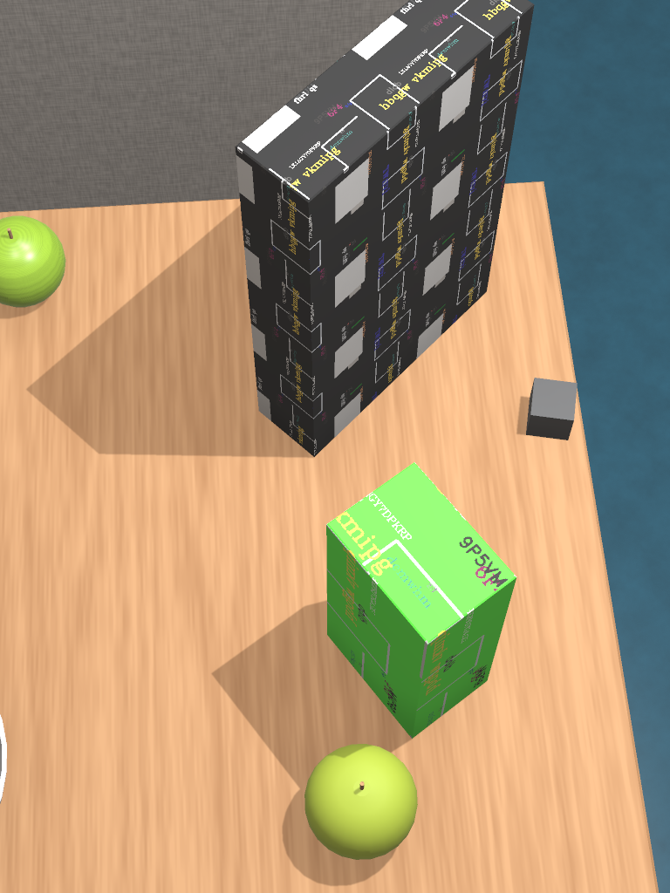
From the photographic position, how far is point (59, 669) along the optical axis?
1.003 m

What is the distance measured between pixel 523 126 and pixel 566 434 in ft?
4.639

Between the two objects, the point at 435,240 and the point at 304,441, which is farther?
the point at 304,441

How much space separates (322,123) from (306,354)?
0.171 meters

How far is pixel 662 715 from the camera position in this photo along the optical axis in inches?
77.41

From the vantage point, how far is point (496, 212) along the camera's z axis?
3.412 feet

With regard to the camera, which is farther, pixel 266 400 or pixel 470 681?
pixel 266 400

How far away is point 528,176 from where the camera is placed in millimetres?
2348

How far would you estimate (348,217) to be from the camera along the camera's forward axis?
0.857 metres

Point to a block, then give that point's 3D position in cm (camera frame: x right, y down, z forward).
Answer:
[551,408], at (14.9, -2.6, 105.7)

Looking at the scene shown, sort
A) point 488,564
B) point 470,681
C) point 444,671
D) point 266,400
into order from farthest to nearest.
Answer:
point 266,400
point 470,681
point 444,671
point 488,564

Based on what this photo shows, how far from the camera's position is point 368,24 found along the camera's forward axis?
5.013ft

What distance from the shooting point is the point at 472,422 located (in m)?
1.085

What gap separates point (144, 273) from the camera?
1.141 meters

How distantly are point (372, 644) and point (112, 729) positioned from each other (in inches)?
7.29

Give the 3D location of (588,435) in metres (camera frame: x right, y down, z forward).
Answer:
(0.354, -0.015, 2.148)

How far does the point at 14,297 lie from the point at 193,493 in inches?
7.55

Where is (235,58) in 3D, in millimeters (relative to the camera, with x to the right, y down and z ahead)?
(-101, -393, 1558)
